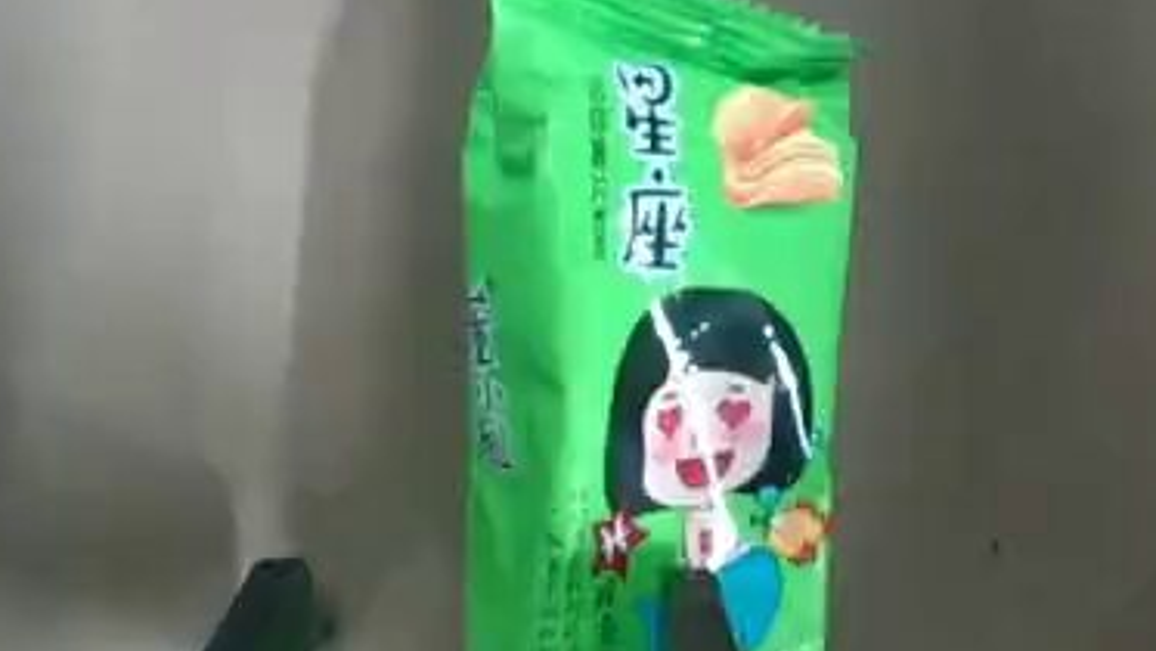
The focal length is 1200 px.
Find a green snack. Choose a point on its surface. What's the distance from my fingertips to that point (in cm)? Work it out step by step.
Where the fingertips would meet: pixel (490, 611), depth ~ 15.6 cm
Green snack: pixel (658, 156), depth ~ 14.1 cm
Ahead = object depth - fingertip depth = 14.1 - 15.6 = -1.5 cm
Right of the fingertips ~ 2.1 cm
Down from the fingertips ~ -5.9 cm
Total distance = sqrt(ahead**2 + right**2 + down**2) = sqrt((-1.5)**2 + 2.1**2 + (-5.9)**2) = 6.4 cm
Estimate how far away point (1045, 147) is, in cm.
22.9
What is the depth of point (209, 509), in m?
0.160
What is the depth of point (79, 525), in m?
0.153
